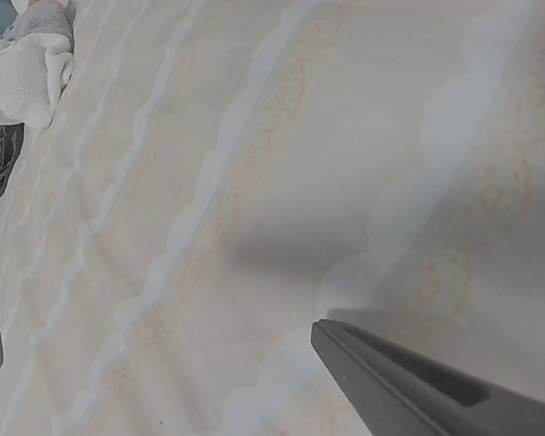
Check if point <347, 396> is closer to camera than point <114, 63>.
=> yes
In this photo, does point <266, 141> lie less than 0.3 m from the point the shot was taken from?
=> yes
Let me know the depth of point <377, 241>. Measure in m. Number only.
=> 0.104
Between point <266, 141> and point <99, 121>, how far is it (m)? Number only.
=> 0.165
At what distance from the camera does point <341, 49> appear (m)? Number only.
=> 0.119
